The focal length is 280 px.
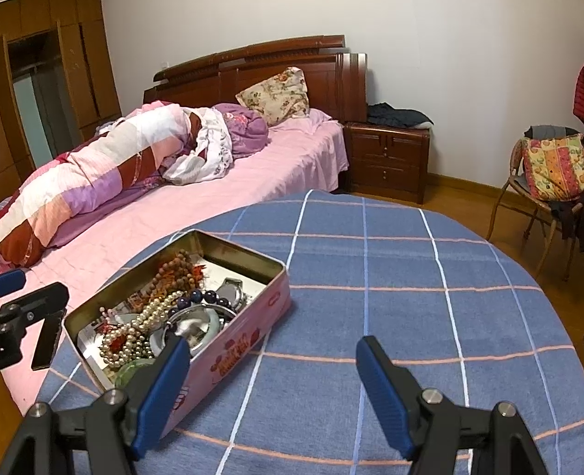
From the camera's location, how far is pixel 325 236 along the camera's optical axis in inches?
14.70

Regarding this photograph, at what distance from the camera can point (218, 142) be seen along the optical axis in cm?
111.3

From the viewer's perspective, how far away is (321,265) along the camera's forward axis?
0.330 meters

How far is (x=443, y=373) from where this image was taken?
0.648 feet

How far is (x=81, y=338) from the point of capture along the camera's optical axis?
0.738 feet

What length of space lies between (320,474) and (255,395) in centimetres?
8.6

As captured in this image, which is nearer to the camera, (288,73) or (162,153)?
(162,153)

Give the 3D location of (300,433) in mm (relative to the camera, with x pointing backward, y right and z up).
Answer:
(-172, 9, -143)

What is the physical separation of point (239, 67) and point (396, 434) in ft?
7.489

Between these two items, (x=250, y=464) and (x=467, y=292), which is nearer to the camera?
(x=250, y=464)

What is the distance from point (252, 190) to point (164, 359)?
2.836 ft

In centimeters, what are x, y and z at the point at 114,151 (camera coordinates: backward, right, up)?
(-84.6, -63.0, 33.0)

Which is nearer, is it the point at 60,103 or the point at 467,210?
the point at 467,210

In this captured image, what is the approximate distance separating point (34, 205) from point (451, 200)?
2238mm

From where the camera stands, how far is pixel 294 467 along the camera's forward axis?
14.9cm

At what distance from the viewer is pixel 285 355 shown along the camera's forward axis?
23.6 centimetres

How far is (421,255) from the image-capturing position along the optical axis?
326mm

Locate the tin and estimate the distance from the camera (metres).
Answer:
(250,344), 0.238 metres
